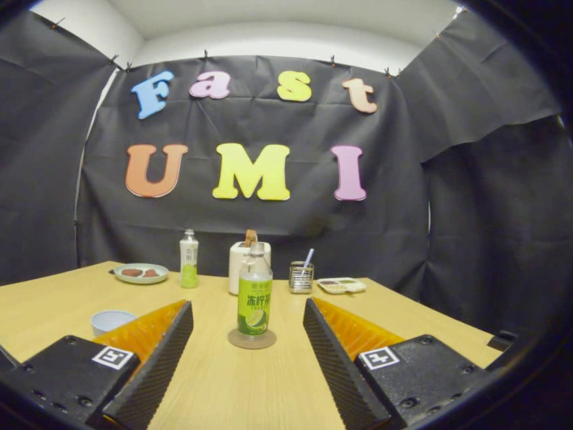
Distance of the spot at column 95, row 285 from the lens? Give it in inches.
19.0 inches
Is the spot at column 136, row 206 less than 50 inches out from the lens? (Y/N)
Y
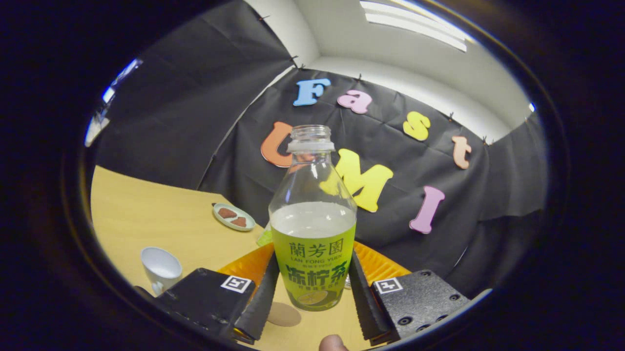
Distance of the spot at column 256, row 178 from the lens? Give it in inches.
32.9 inches
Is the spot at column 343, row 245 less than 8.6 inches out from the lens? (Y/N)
Y
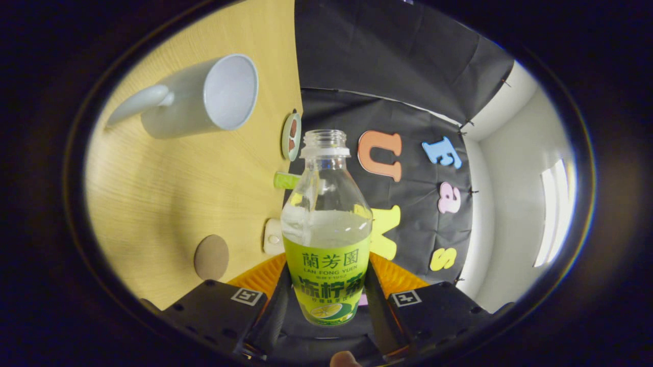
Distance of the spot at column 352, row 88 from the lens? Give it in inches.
32.2 inches
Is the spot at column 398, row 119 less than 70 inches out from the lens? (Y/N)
Y
